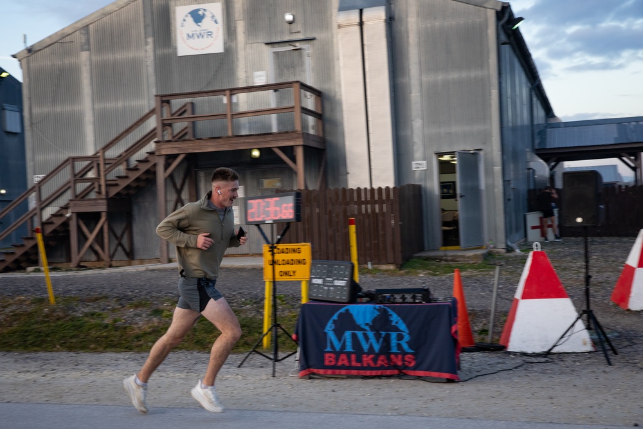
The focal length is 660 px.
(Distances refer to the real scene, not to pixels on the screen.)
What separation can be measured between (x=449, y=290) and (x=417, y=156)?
5742mm

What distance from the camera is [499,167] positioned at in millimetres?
15477

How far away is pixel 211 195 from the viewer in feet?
17.9

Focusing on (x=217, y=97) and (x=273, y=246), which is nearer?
(x=273, y=246)

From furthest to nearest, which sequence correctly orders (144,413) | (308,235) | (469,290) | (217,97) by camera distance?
1. (217,97)
2. (308,235)
3. (469,290)
4. (144,413)

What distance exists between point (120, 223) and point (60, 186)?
1.88m

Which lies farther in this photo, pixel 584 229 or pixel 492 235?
pixel 492 235

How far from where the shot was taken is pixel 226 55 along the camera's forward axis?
1678cm

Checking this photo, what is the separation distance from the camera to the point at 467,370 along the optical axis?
643 centimetres

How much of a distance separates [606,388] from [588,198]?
2414 millimetres

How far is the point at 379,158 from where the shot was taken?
15.8 metres

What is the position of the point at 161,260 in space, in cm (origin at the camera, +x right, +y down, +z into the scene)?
(-391, 113, 1612)

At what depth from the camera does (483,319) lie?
869 centimetres

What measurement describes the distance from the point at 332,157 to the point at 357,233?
3.17 metres

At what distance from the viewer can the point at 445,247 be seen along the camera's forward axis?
1590 cm

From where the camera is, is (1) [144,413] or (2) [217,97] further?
(2) [217,97]

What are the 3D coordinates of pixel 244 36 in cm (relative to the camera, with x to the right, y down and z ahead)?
(-195, -447, 1666)

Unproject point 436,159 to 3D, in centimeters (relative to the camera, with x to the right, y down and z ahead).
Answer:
(278, -131, 1591)

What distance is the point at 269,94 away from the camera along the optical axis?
16.6 m

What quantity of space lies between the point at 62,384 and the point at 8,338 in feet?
9.22

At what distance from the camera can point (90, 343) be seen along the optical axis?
849 centimetres

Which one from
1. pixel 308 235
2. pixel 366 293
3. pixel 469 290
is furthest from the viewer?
pixel 308 235

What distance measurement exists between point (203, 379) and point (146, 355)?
2.89 metres
